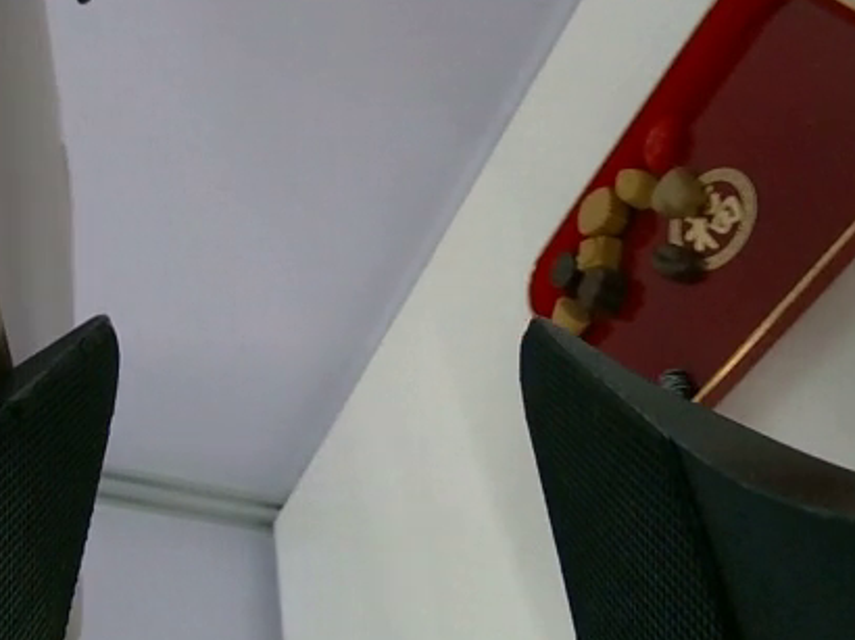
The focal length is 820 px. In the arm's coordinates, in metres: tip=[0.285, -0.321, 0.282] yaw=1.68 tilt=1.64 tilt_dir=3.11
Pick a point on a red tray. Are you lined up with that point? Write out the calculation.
Red tray: pixel (816, 115)
Spot straight below the gripper: (319, 340)
Gap right in the picture ~ 0.013 m
Gap up in the picture ~ 0.221 m
Picture right, in the arm's axes = (cos(yaw), sin(yaw)) = (cos(1.68), sin(1.68)) = (-0.109, 0.994)
Picture up, in the arm's axes = (-sin(yaw), cos(yaw)) = (-0.994, -0.109)
Move = gap right * picture right + gap up * picture up = 0.013 * (-0.109, 0.994) + 0.221 * (-0.994, -0.109) = (-0.221, -0.011) m
Target = tip + move = (0.285, -0.321) + (-0.221, -0.011) = (0.064, -0.332) m
Distance to move = sqrt((-0.221)**2 + (-0.011)**2) = 0.221 m
Lined up (within 0.02 m)? 0.221 >= 0.02, so no
